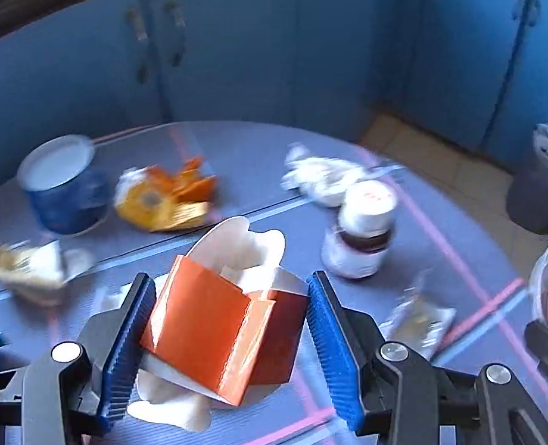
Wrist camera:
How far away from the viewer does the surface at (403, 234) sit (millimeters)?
295 millimeters or so.

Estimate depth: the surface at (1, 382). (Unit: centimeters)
It's roughly 6.4 centimeters from the lens.

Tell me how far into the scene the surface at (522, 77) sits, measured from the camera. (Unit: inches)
I'd estimate 39.4 inches.

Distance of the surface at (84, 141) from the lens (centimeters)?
It's about 28.2 centimeters away.

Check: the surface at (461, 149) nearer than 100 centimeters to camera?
no

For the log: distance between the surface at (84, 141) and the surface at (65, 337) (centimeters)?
Just about 16.7 centimeters.

